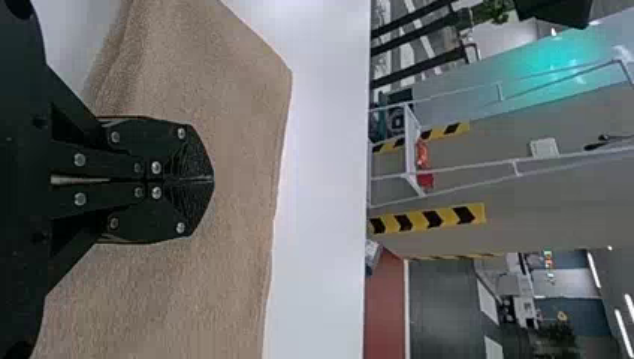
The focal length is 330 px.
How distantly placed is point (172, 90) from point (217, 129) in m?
0.045

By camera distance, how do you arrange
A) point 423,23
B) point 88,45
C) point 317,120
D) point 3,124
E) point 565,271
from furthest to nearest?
point 565,271, point 423,23, point 317,120, point 88,45, point 3,124

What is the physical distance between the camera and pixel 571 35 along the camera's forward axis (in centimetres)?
211.8

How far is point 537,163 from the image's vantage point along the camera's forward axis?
1849 millimetres

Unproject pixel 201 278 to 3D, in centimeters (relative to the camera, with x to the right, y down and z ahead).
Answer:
(-8.7, 7.3, 23.3)

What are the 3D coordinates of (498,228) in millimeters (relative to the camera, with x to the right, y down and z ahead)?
(1101, 312, 2011)

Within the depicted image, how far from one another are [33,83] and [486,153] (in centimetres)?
226.2

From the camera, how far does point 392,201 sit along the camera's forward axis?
2239mm

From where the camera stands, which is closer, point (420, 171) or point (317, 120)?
point (317, 120)

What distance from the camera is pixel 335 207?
437 mm

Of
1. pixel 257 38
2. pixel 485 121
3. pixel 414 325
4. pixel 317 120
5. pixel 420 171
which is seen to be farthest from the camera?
pixel 414 325

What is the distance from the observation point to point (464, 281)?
486.4 centimetres

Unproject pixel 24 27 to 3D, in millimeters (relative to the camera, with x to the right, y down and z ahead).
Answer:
(-91, -46, 99)

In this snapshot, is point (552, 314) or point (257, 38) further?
point (552, 314)

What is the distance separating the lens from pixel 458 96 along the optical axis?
2351mm

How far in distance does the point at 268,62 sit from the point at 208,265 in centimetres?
20.3

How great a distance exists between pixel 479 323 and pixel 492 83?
450.8 cm

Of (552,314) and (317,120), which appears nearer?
(317,120)

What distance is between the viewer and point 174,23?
0.246m

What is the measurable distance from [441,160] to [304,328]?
6.766 ft

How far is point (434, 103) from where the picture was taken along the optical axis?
244.2cm

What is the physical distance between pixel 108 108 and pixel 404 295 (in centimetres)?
291.5

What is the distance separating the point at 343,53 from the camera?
22.04 inches
